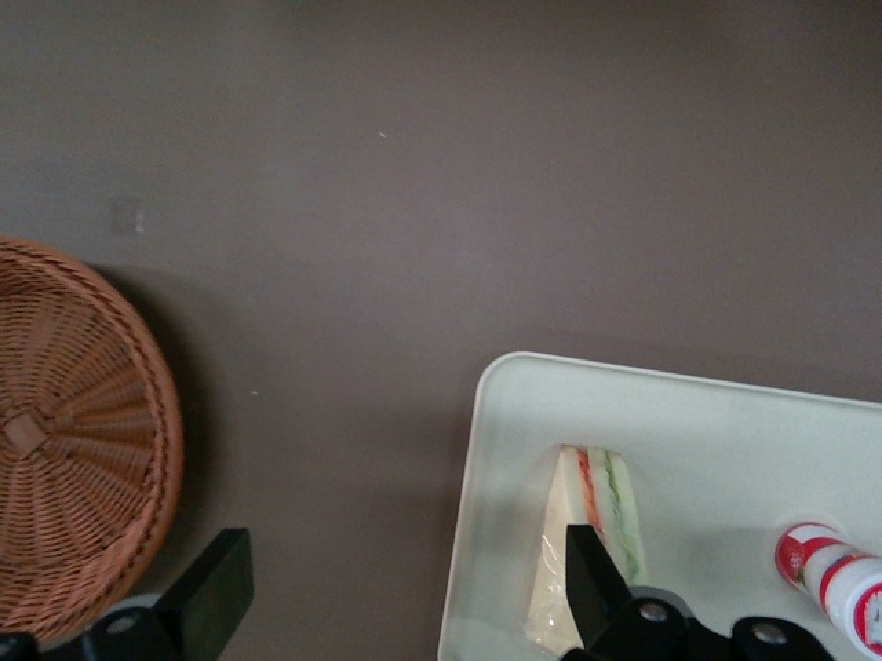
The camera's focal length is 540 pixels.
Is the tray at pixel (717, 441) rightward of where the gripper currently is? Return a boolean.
True
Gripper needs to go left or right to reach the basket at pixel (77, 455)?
Left.
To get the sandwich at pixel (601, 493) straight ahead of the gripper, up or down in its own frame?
Down.
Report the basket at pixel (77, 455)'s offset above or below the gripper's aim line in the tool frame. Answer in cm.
Down by 7.9 cm.
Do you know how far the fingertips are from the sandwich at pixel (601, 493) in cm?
24.3 cm.
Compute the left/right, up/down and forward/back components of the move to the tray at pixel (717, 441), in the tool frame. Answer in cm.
Right by 21.1 cm, down by 5.9 cm and forward by 21.4 cm.
